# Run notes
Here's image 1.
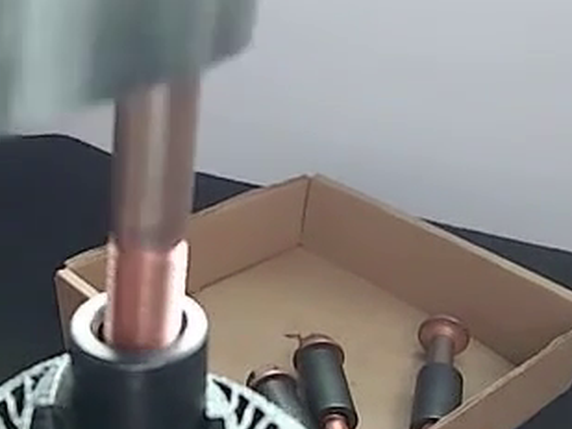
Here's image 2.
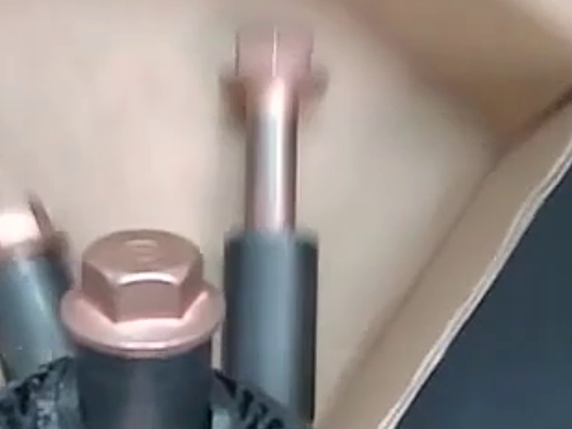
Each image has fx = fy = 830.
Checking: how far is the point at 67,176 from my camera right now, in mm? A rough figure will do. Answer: 178 mm
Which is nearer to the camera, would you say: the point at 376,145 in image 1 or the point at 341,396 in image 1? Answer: the point at 341,396 in image 1
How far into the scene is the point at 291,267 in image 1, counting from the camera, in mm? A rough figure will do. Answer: 436 mm
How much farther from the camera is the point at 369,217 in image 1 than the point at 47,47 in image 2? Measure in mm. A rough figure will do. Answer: 235 mm
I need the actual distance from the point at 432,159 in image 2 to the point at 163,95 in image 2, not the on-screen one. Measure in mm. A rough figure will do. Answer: 59 mm
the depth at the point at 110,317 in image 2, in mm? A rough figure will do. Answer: 110 mm
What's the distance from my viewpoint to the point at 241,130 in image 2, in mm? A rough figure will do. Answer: 182 mm
